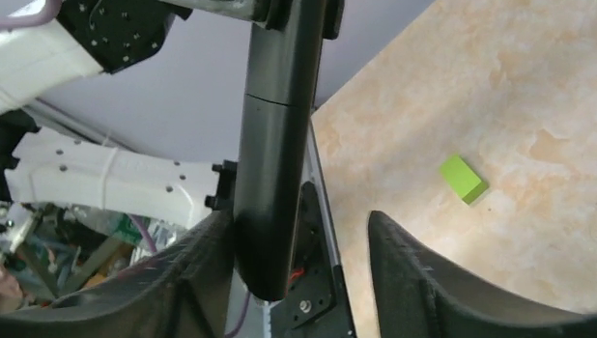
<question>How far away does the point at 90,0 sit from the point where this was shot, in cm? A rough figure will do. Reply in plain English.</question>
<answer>In this image, the depth of the point at 90,0 is roughly 27 cm.</answer>
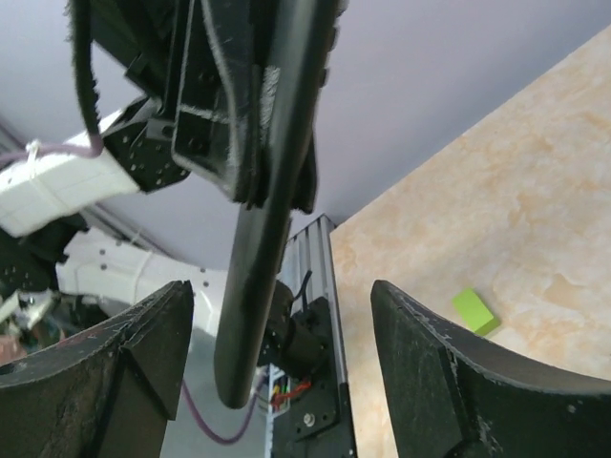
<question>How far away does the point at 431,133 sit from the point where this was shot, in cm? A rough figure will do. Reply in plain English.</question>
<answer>In this image, the depth of the point at 431,133 is roughly 69 cm.</answer>
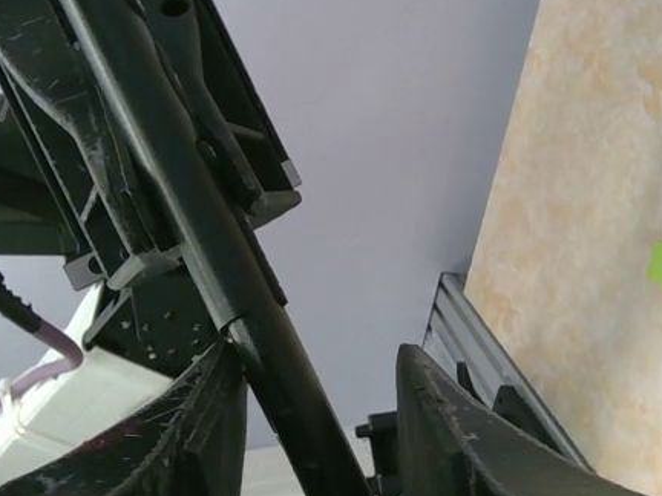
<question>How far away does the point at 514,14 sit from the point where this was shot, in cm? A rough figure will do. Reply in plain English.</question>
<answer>In this image, the depth of the point at 514,14 is roughly 68 cm.</answer>
